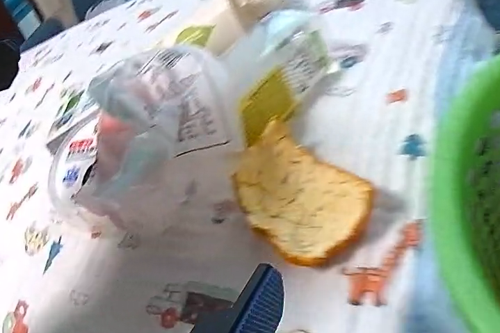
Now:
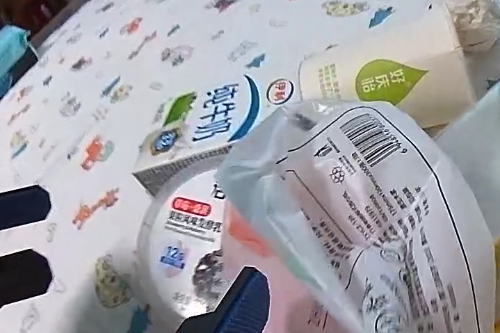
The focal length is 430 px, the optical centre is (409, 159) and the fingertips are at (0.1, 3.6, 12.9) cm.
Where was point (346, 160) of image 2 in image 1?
[157, 70]
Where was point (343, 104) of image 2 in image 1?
[159, 49]
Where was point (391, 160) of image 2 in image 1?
[181, 63]
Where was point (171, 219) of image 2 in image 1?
[69, 155]
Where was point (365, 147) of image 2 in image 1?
[167, 60]
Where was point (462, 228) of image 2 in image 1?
[216, 84]
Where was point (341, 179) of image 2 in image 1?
[154, 79]
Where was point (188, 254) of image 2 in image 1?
[80, 169]
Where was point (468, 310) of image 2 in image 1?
[218, 119]
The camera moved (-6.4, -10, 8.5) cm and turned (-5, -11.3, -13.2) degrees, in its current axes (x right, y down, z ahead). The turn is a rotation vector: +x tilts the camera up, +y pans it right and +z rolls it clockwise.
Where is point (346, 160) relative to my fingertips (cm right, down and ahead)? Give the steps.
In image 1: (157, 70)
Lens distortion: too large to triangulate
Depth by eye ≈ 15.0 cm
Right of the camera = (x - centre x) * depth / focal length = (346 - 409) * 15.0 / 430 = -2.2 cm
Down from the camera = (y - centre y) * depth / focal length = (160 - 159) * 15.0 / 430 = 0.0 cm
From the fingertips = (right, down, depth) - fingertips = (-2.2, 0.0, 15.0) - (0.1, 3.6, 12.9) = (-2.3, -3.6, 2.1) cm
Between the fingers? no
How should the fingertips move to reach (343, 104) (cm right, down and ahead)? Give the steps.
In image 1: (159, 49)
Lens distortion: too large to triangulate
Depth by eye ≈ 16.9 cm
Right of the camera = (x - centre x) * depth / focal length = (343 - 409) * 16.9 / 430 = -2.6 cm
Down from the camera = (y - centre y) * depth / focal length = (104 - 159) * 16.9 / 430 = -2.2 cm
From the fingertips = (right, down, depth) - fingertips = (-2.6, -2.2, 16.9) - (0.1, 3.6, 12.9) = (-2.7, -5.8, 4.0) cm
Between the fingers? no
